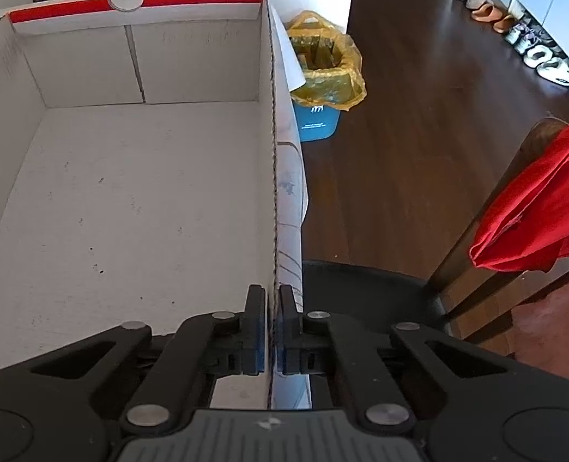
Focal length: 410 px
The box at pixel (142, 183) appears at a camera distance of 27.6 cm.
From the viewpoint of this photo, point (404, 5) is 187.2 cm away.
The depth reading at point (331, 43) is 114.4 cm.
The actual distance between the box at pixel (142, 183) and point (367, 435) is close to 25.8 cm.
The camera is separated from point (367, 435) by 5.3 cm.
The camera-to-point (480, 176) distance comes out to 126.0 cm.
